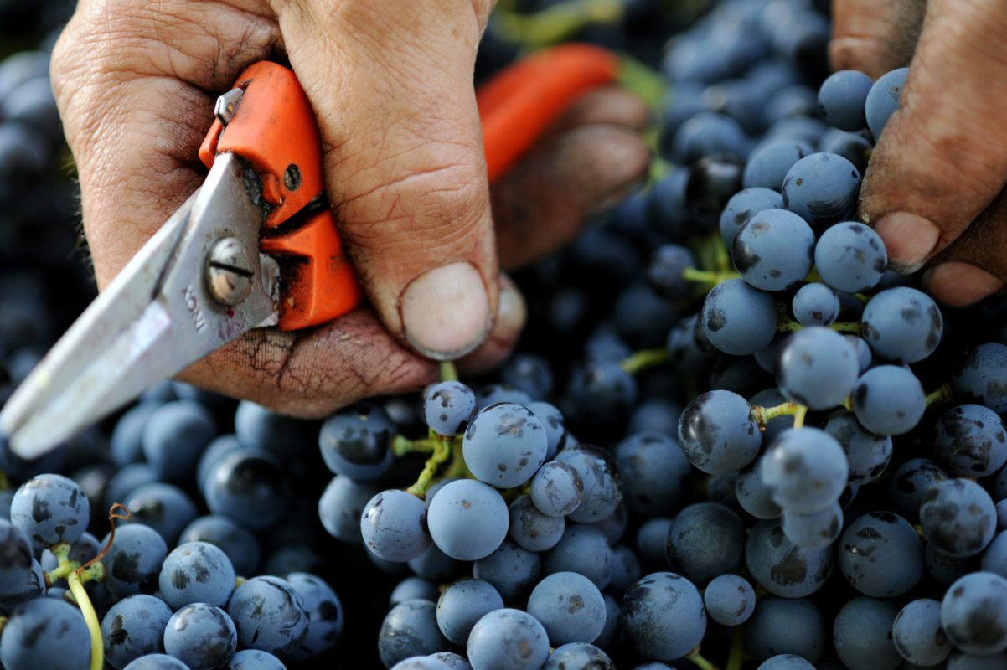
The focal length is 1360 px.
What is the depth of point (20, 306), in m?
0.32
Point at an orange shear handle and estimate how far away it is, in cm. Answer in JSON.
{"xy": [299, 162], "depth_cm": 22.7}
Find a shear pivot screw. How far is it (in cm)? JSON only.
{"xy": [229, 271], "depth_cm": 21.2}
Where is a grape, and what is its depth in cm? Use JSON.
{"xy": [663, 615], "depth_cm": 22.1}
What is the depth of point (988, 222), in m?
0.23
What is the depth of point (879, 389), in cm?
20.7
